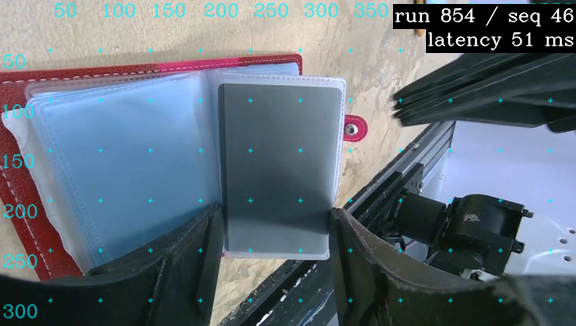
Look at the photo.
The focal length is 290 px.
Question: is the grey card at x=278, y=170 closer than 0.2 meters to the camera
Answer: yes

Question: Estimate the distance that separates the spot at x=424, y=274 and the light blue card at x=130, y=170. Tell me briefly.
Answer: Around 0.108 meters, point to point.

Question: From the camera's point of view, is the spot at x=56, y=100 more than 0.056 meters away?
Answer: yes

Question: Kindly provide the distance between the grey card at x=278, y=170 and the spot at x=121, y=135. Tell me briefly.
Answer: Around 0.066 meters.

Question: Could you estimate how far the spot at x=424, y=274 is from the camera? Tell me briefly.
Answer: About 0.067 meters.

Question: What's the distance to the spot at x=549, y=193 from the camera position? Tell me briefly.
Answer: 0.545 meters or so.

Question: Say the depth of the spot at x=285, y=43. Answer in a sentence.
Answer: I'd estimate 0.182 meters.

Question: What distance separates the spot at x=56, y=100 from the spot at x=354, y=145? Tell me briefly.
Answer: Looks like 0.244 meters.

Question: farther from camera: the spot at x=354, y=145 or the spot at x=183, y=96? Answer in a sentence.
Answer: The spot at x=354, y=145 is further.

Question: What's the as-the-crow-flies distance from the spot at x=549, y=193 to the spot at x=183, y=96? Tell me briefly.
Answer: Close to 0.681 meters.

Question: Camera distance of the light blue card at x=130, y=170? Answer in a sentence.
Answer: I'd say 0.115 meters.

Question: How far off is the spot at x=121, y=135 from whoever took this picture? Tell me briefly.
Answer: 0.110 meters from the camera.

